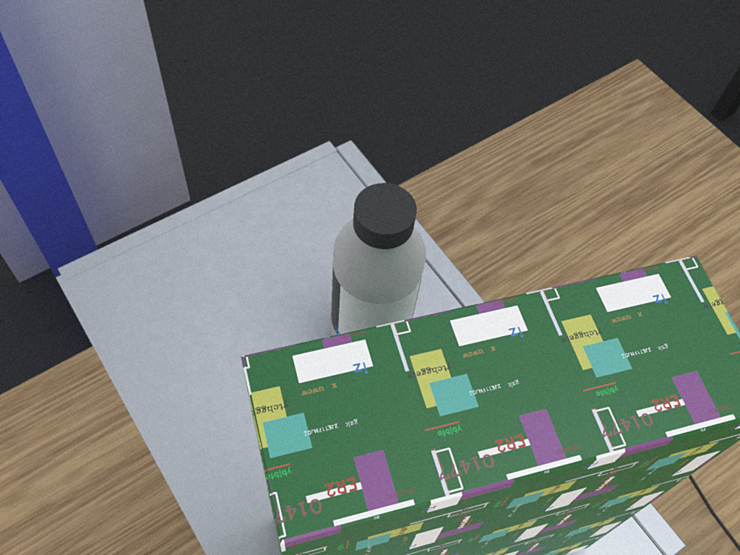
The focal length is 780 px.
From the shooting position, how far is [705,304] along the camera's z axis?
25.8 centimetres

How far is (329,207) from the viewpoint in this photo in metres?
0.521

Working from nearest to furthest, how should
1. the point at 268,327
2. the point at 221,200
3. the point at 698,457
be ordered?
the point at 698,457, the point at 268,327, the point at 221,200

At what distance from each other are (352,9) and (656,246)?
165.2 cm

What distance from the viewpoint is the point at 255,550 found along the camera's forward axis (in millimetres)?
406

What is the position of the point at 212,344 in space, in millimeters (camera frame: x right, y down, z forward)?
(-94, 40, 465)

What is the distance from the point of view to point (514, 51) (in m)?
2.494

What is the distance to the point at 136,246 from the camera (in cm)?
49.6

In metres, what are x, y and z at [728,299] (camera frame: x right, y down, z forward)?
(0.541, 0.033, 1.172)

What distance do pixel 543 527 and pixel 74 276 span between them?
321mm

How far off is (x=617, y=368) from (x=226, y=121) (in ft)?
7.049

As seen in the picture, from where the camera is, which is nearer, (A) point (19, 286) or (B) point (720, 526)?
(B) point (720, 526)

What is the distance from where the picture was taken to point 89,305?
0.473 m

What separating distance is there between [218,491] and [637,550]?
0.227 meters

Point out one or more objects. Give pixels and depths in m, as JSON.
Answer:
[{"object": "bottle", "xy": [377, 261], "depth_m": 0.380}]

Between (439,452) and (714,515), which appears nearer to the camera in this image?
(439,452)

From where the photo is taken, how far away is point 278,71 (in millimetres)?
2389

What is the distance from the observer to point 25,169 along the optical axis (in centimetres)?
128.7
